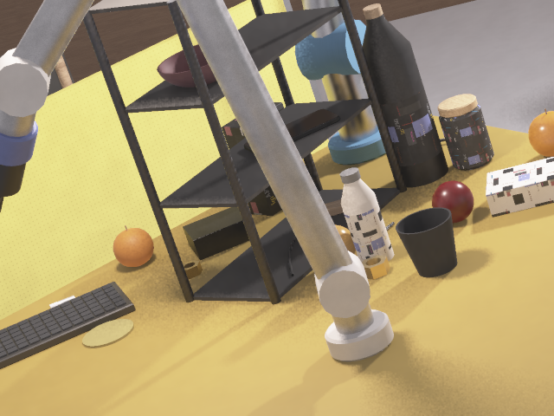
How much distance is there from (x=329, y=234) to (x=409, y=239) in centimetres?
23.6

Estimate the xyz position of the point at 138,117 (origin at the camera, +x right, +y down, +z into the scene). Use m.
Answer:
(-0.268, -0.176, 3.691)

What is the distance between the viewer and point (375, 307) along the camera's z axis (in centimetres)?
281.8

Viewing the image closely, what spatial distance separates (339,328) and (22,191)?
1088 mm

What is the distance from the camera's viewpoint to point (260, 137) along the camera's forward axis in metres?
2.566

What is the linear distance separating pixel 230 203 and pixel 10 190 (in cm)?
46.0

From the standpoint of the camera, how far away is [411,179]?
3206 millimetres

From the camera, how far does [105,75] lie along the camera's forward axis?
2.921m

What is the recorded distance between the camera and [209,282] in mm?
3091

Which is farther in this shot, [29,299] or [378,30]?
[29,299]

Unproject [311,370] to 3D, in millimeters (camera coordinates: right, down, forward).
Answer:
(48, 230, 2690)

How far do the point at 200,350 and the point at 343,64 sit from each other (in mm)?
695

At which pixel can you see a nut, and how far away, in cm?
[376,267], 290.5 cm

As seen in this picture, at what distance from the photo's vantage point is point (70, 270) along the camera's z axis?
3.664 meters

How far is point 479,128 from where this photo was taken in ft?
10.429

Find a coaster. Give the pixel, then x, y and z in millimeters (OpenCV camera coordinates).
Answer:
(108, 333), at (-269, 200, 3035)

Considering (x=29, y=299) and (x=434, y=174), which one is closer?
(x=434, y=174)

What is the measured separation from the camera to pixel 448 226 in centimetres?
282.8

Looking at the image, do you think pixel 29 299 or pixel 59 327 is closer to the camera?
pixel 59 327
